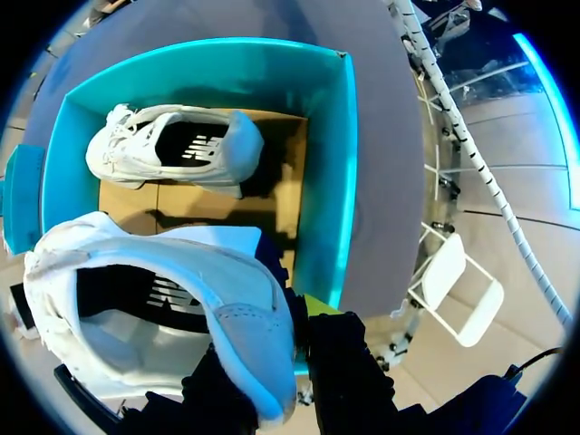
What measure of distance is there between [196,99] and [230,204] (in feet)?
0.515

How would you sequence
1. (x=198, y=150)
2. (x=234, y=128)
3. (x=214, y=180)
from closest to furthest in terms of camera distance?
(x=234, y=128) → (x=214, y=180) → (x=198, y=150)

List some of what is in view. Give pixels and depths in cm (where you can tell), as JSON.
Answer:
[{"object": "teal shoebox", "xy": [345, 181], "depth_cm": 12.8}, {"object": "white sneaker", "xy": [154, 307]}]

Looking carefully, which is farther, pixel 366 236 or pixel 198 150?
pixel 366 236

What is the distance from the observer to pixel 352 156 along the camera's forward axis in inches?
4.92

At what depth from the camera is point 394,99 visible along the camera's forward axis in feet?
0.885

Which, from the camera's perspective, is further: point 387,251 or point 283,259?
point 387,251

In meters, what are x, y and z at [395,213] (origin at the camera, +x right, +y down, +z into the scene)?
(0.182, -0.014, 0.291)

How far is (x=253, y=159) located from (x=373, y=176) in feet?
0.670

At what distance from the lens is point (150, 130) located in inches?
5.14

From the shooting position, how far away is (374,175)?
0.278 meters

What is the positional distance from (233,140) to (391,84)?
354 mm

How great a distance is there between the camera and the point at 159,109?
12.9cm

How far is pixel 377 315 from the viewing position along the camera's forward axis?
0.310 m

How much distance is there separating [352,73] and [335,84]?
0.028 meters

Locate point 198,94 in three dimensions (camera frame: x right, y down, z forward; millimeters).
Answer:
(-115, -163, 186)

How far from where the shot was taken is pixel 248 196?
250 mm

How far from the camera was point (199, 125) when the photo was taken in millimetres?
191
